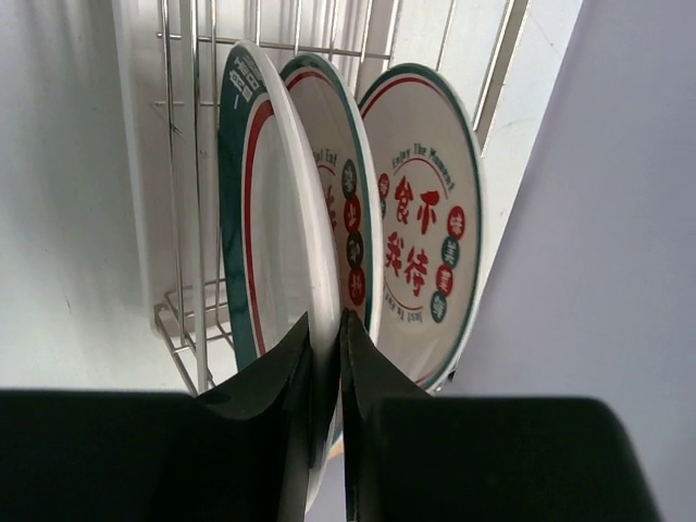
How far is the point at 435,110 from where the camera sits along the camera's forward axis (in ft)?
0.721

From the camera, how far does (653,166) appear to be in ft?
1.543

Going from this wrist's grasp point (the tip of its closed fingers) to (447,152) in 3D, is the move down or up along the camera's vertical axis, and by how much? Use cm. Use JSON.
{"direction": "up", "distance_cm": 7.7}

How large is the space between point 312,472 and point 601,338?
0.562 meters

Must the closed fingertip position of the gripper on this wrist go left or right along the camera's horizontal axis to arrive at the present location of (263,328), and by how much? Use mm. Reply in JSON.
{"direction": "left", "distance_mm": 40}

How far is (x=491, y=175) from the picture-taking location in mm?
533

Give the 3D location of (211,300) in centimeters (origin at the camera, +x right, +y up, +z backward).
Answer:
(-11.4, -2.8, -35.5)

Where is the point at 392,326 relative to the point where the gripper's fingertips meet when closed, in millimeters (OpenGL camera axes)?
(36, -24, -139)

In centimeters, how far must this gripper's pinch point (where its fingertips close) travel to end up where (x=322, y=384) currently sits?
3.4

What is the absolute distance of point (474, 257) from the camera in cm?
19.0

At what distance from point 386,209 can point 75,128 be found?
7.86 inches

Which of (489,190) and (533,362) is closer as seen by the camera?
(489,190)

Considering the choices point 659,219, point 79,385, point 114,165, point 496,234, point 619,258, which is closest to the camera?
point 114,165

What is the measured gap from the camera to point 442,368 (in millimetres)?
209

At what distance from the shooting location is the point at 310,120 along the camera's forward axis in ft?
0.668

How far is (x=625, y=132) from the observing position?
0.483 metres

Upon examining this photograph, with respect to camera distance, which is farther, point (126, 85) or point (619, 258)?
point (619, 258)

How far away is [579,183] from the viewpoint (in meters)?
0.540

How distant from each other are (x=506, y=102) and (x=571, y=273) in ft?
0.826

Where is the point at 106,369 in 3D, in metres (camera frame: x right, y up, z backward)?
(-0.200, -0.084, -0.349)

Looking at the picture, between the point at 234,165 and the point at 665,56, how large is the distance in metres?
0.475

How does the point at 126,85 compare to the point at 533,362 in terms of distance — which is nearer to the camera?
the point at 126,85

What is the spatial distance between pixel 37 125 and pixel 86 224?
0.220 ft

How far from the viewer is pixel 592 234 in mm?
542

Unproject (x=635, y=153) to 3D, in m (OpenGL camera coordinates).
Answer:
(0.328, 0.130, -0.481)

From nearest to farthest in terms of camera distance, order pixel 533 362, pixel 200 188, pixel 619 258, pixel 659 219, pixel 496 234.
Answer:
pixel 200 188, pixel 659 219, pixel 619 258, pixel 496 234, pixel 533 362
